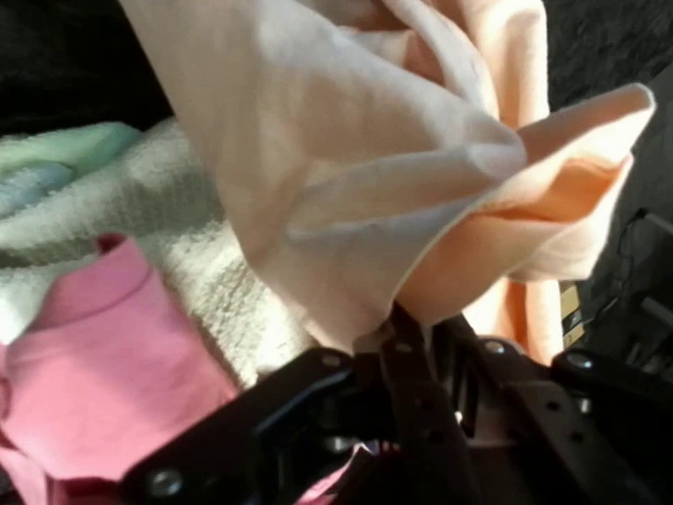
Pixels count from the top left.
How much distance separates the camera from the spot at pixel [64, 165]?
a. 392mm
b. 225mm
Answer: b
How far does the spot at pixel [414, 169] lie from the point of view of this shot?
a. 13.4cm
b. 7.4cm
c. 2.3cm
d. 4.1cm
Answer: a
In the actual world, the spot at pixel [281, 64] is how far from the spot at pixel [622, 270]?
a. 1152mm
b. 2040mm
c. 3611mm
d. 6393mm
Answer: c
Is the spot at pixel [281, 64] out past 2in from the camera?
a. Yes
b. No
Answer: a
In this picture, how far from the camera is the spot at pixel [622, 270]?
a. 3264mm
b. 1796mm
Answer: a
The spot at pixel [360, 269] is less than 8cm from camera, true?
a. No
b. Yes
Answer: a
